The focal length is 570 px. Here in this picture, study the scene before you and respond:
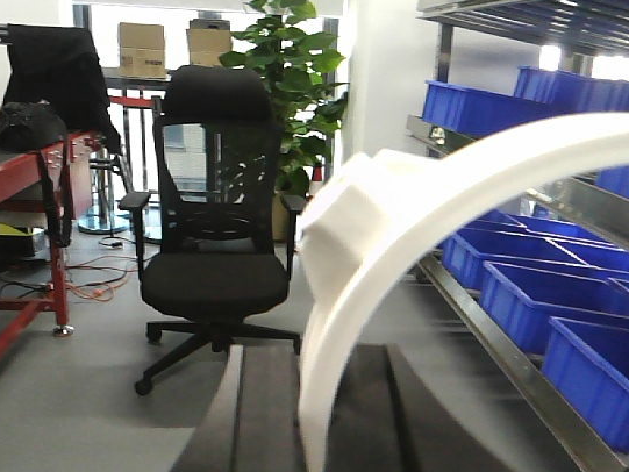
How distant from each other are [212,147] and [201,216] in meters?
0.275

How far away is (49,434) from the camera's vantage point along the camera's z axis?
5.982 ft

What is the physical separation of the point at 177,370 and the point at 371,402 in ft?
7.322

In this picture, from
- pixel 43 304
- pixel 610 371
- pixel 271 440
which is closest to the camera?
pixel 271 440

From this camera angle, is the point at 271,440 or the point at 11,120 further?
the point at 11,120

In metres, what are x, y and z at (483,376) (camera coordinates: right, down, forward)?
(0.654, 0.545, 2.277)

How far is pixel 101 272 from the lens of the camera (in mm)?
3081

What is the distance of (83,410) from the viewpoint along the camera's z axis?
1945 mm

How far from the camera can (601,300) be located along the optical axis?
6.193 ft

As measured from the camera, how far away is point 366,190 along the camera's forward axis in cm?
9.6

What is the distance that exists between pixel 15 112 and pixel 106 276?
1.165 metres

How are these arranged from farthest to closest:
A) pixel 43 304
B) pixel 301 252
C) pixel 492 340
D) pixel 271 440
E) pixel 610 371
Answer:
1. pixel 43 304
2. pixel 492 340
3. pixel 610 371
4. pixel 301 252
5. pixel 271 440

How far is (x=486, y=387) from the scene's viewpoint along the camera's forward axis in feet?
7.227

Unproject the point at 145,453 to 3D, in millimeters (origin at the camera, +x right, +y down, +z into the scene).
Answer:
(-506, 655, 1760)

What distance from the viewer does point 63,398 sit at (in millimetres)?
2002

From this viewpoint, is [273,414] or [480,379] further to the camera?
[480,379]

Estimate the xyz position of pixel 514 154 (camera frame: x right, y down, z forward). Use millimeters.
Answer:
(29, -12, 84)

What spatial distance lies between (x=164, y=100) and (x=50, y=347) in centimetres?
107.2

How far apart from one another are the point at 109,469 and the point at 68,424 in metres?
0.270

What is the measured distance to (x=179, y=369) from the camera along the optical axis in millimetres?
2207

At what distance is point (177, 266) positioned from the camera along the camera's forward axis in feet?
6.725

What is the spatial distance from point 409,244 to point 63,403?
215.2cm

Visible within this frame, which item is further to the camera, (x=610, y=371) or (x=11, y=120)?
(x=11, y=120)
